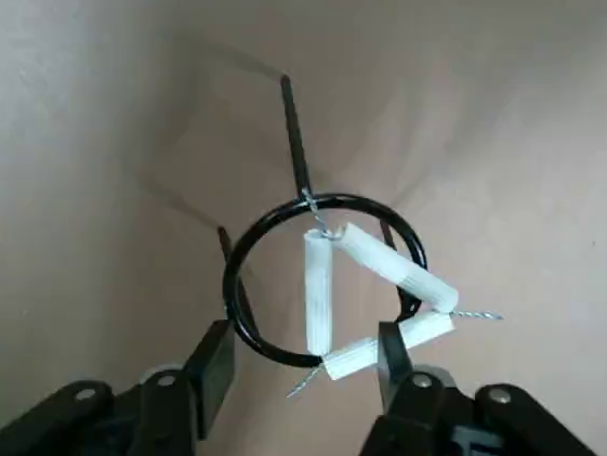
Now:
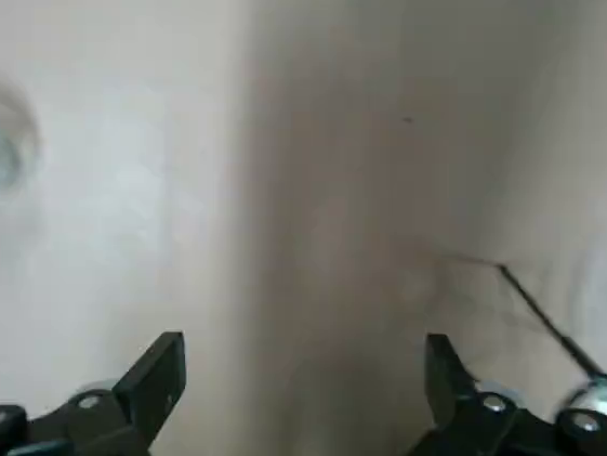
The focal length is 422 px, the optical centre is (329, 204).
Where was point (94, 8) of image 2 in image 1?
out of view
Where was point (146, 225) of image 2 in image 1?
out of view
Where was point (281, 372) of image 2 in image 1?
out of view
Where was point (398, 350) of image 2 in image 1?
[153, 202]
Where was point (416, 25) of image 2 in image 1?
out of view
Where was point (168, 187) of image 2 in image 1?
out of view
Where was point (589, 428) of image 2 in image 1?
on the gripper
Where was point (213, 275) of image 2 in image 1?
out of view
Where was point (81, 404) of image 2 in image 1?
on the gripper
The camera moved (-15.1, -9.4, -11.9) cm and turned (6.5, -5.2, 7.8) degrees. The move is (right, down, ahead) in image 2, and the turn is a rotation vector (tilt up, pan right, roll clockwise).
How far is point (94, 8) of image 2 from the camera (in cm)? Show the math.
Same point in image 1: out of view, so can't triangulate
Estimated depth ≈ 28.7 cm
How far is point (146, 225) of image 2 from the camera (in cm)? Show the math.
Same point in image 1: out of view, so can't triangulate
Estimated depth ≈ 33.5 cm
